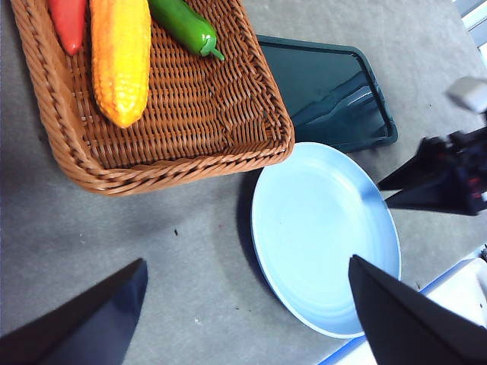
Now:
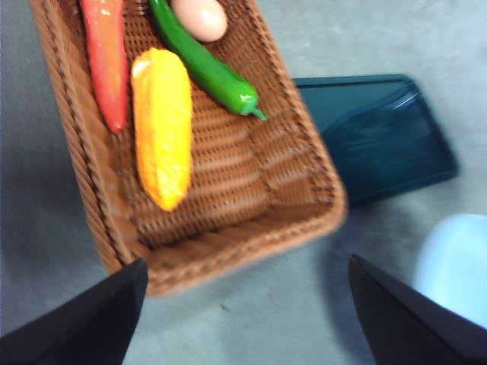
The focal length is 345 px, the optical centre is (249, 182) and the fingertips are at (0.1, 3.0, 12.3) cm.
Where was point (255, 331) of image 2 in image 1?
[203, 255]
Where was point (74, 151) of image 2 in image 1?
[30, 51]
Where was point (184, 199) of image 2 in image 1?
[140, 127]
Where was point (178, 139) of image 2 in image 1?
[136, 58]
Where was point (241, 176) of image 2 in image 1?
[199, 115]
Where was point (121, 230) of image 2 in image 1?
[75, 129]
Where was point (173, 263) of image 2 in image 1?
[129, 171]
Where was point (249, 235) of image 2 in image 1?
[206, 157]
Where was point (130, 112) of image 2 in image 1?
[87, 37]
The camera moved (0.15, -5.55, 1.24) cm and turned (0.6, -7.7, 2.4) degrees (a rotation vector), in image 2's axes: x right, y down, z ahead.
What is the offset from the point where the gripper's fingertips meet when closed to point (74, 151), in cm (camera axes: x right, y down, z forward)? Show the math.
Match in image 1: (30, 51)
Lens distortion: small
Corrected for the turn = (30, 51) rotated by (-0.6, 7.7, -2.4) degrees = (86, 72)
Shift in y = 72 - 151 = -79 px
Pixels from centre = 72 - 182 = -110 px
Depth = (focal length * move down - pixels from centre * move ahead) / shift = (345 * (-5.55) - (-110) * 1.24) / (-79) = (-1914.75 - (-136.4)) / (-79) = -1778.35 / (-79) = 22.5 cm
Right of the camera: about -11.2 cm
Down from the camera: about -2.0 cm
Offset = (right, down, depth) - fingertips = (-11.2, -2.0, 22.5) - (0.1, 3.0, 12.3) = (-11.3, -5.0, 10.2) cm
If I closed now, would that point be between the fingertips? no
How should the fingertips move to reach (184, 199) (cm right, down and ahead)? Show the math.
Match in image 1: (140, 127)
Lens distortion: small
Corrected for the turn = (140, 127) rotated by (-0.6, 7.7, -2.4) degrees = (187, 136)
Shift in y = 136 - 199 = -63 px
Pixels from centre = 136 - 182 = -46 px
Depth = (focal length * move down - pixels from centre * move ahead) / shift = (345 * (-5.55) - (-46) * 1.24) / (-63) = (-1914.75 - (-57.04)) / (-63) = -1857.71 / (-63) = 29.5 cm
Right of the camera = (x - centre x) * depth / focal length = (184 - 249) * 29.5 / 345 = -5.6 cm
Down from the camera = (y - centre y) * depth / focal length = (199 - 182) * 29.5 / 345 = 1.5 cm
Offset = (right, down, depth) - fingertips = (-5.6, 1.5, 29.5) - (0.1, 3.0, 12.3) = (-5.7, -1.5, 17.2) cm
If I closed now, would that point be between the fingertips? no
